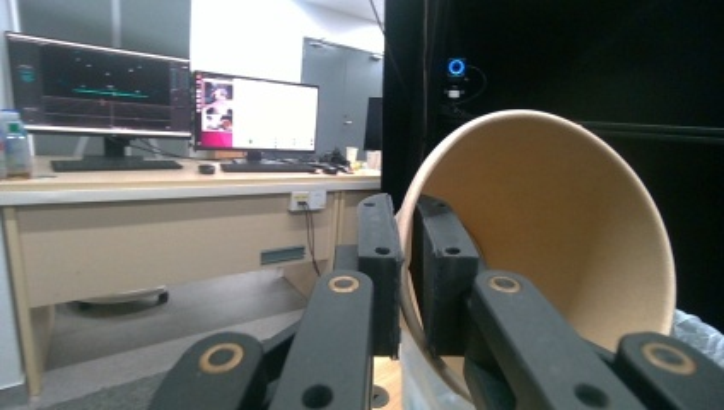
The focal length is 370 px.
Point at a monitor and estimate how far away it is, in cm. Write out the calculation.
Pixel: (255, 115)
Opposite edges: (195, 112), (317, 125)
Size in pixels = sqrt((317 - 195)**2 + (125 - 112)**2) = 123 px
Physical size ~ 60.3 cm
Distance = focal length * physical size / size in pixels = 370 * 60.3 / 123 = 181.4 cm
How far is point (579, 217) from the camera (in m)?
0.159
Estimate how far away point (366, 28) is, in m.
4.724
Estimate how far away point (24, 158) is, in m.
1.150
